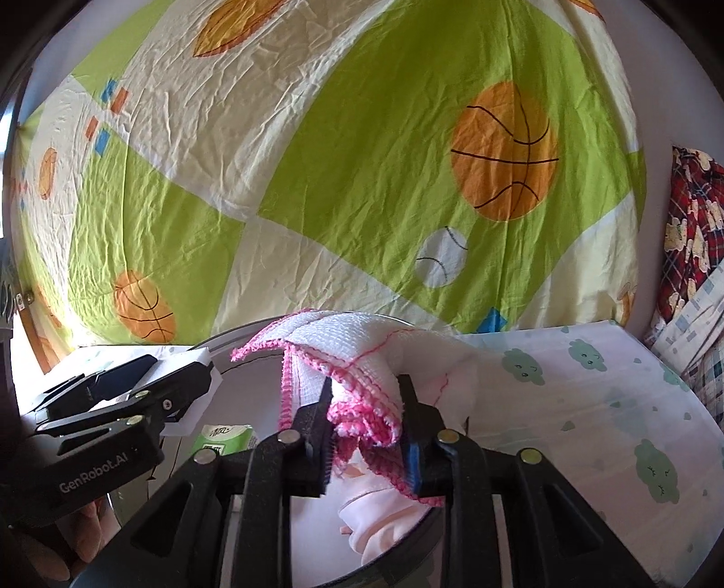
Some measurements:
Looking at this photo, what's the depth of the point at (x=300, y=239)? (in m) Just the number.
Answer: 0.315
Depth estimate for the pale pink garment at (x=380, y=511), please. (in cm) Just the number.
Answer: 10.4
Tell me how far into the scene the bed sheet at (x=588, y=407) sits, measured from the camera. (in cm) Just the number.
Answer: 18.1
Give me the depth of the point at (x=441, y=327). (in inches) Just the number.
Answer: 13.4
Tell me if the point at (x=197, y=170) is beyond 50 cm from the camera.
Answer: No
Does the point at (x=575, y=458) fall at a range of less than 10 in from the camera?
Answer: Yes
